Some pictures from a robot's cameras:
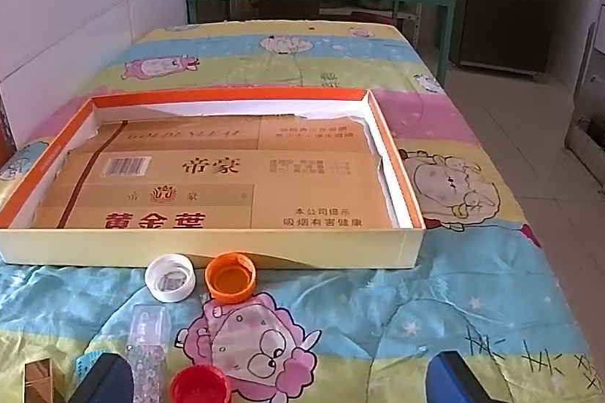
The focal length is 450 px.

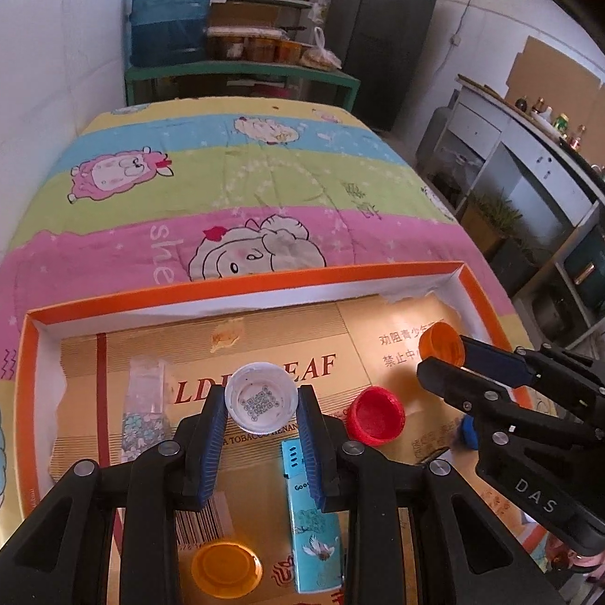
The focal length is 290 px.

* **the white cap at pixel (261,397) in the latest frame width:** 3.0 cm
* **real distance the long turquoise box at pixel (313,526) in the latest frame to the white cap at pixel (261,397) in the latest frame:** 6.6 cm
